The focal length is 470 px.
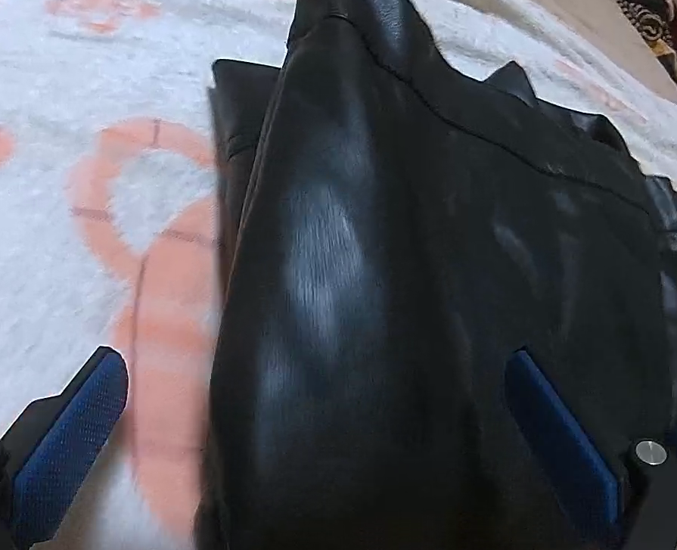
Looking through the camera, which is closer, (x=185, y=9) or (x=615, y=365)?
(x=615, y=365)

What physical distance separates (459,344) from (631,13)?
5.610 ft

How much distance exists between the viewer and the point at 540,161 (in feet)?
0.69

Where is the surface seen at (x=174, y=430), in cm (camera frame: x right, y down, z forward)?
(-5.0, 5.0, 13.3)

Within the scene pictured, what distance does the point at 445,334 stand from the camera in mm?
135

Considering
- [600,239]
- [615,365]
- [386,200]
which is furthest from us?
[600,239]

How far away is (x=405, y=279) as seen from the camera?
128mm

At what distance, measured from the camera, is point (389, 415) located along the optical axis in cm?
11.6

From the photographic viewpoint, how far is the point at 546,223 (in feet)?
0.64

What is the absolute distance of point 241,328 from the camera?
0.11 m

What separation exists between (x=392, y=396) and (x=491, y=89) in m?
0.17

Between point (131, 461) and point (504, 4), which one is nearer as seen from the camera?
point (131, 461)

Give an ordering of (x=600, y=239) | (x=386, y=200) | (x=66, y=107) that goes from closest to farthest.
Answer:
1. (x=386, y=200)
2. (x=66, y=107)
3. (x=600, y=239)

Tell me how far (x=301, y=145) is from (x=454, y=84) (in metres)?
0.11

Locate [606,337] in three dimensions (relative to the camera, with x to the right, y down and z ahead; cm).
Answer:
(12.5, 3.2, 19.1)

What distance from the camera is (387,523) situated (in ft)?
0.37

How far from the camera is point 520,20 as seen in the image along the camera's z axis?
42.6 cm

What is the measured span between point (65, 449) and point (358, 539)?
7.5cm

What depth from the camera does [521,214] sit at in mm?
188

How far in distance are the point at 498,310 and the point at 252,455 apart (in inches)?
3.95

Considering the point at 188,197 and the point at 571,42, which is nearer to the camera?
the point at 188,197

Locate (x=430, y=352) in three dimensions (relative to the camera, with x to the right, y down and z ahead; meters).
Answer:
(0.025, 0.022, 0.127)

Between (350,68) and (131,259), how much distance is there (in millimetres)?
101
